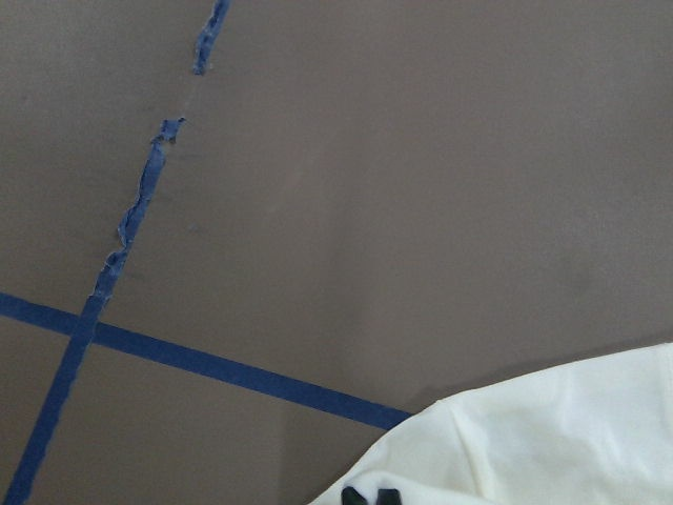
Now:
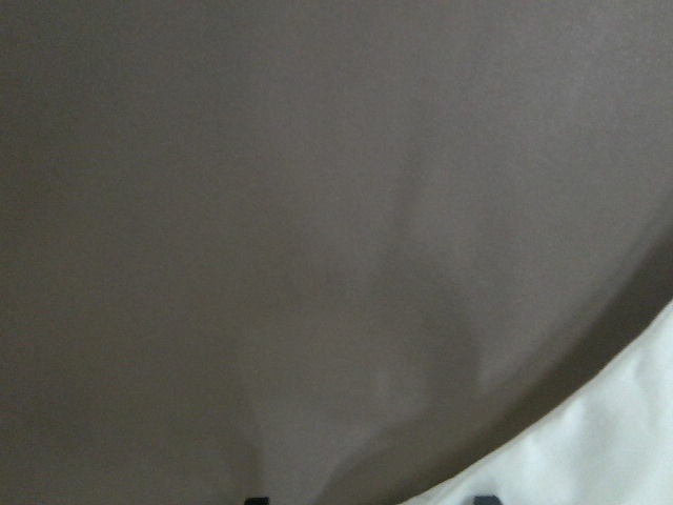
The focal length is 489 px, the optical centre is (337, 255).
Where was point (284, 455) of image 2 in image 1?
out of view
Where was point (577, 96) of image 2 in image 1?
out of view
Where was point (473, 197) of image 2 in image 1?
out of view
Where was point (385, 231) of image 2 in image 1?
out of view
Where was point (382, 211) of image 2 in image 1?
out of view
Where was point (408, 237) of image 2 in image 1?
out of view
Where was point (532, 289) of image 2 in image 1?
out of view
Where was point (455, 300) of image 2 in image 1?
out of view
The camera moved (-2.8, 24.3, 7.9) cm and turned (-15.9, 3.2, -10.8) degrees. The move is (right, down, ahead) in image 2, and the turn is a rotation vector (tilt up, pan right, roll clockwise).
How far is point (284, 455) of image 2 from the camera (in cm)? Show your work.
In image 1: out of view, so can't triangulate
Estimated depth ≈ 16.1 cm
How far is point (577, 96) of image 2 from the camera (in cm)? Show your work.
In image 1: out of view, so can't triangulate
Estimated depth ≈ 16.7 cm
